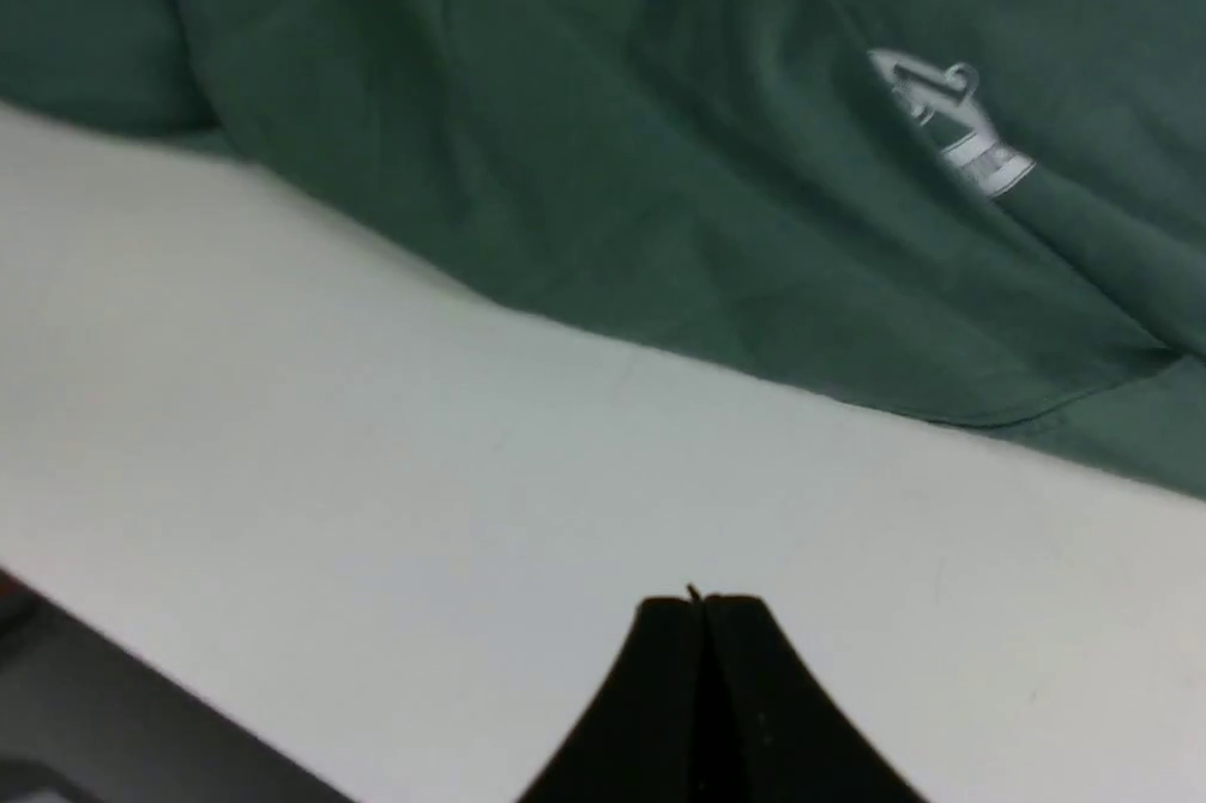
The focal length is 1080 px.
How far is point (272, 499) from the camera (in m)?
0.338
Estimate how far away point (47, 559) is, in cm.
34.9
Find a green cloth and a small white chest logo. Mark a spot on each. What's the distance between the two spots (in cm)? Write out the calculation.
Green cloth: at (1027, 228), depth ≈ 29.6 cm
Small white chest logo: at (932, 90), depth ≈ 30.4 cm
Offset in the image plane ≈ 4.6 cm
Depth offset = 30.4 - 29.6 = 0.8 cm
Straight-line distance = √(offset in the image plane² + depth offset²) = √(4.6² + 0.8²) = 4.7 cm
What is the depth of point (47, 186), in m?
0.356
